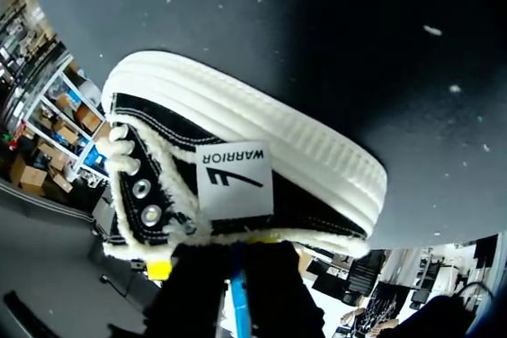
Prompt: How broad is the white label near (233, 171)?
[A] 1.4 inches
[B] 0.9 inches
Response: A

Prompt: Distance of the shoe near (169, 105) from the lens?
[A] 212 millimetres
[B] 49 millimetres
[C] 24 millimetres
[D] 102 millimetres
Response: D

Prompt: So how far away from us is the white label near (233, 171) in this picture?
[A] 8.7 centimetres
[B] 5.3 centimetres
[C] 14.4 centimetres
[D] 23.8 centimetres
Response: A

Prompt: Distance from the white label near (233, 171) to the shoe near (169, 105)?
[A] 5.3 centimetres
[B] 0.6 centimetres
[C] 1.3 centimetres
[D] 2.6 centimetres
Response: A

